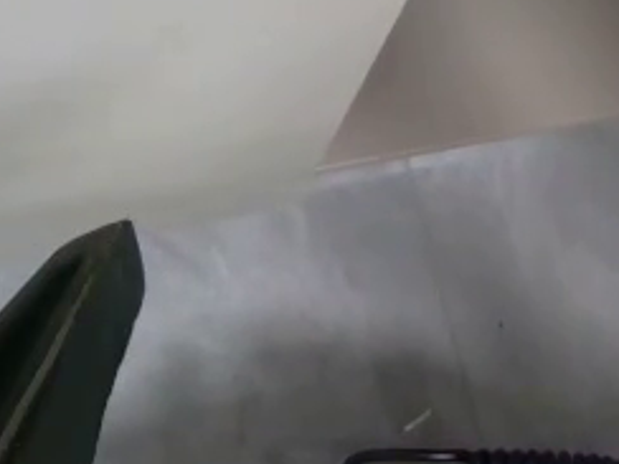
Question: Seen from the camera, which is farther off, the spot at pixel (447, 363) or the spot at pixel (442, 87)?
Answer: the spot at pixel (447, 363)

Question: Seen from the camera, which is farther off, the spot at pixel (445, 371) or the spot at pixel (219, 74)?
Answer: the spot at pixel (445, 371)

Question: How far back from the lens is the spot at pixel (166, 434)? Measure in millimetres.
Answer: about 634mm

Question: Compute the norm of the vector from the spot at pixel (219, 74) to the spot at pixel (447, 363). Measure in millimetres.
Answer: about 421mm

